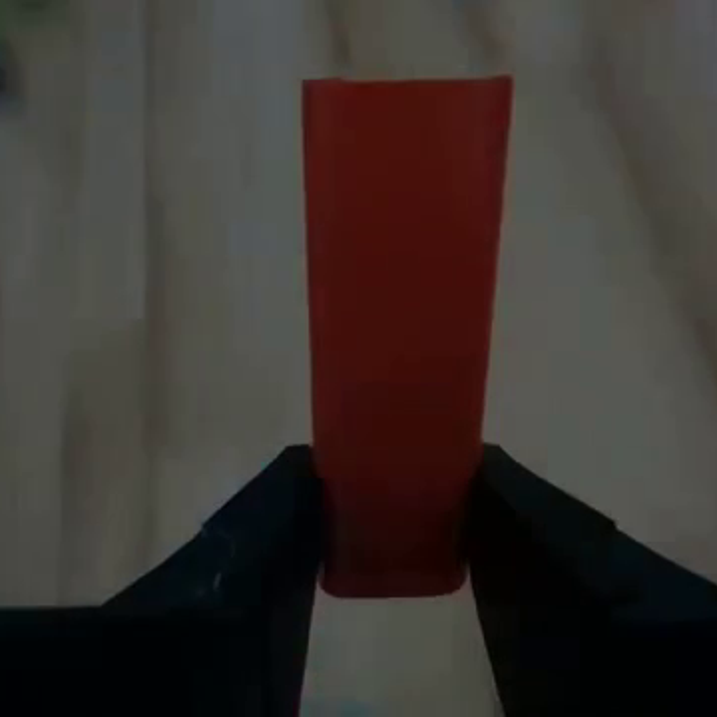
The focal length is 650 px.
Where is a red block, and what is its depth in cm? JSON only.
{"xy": [401, 138], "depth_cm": 7.7}
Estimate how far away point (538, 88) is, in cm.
34.8
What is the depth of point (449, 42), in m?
0.378
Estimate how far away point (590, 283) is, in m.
0.293
